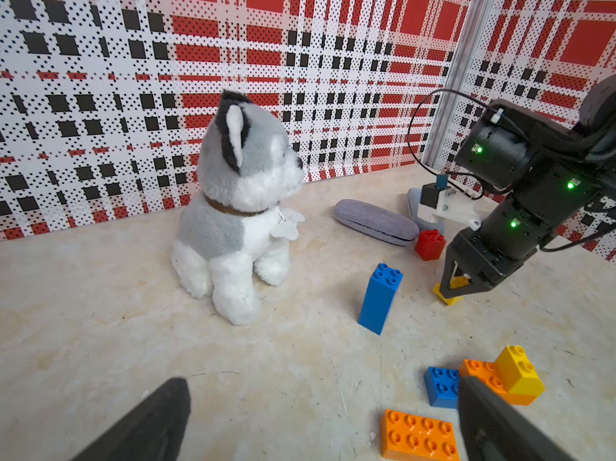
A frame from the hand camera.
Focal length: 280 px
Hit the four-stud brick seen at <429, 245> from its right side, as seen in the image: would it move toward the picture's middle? yes
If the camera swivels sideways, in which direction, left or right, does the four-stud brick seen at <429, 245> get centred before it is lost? right
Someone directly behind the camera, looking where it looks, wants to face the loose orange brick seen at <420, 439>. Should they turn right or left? right
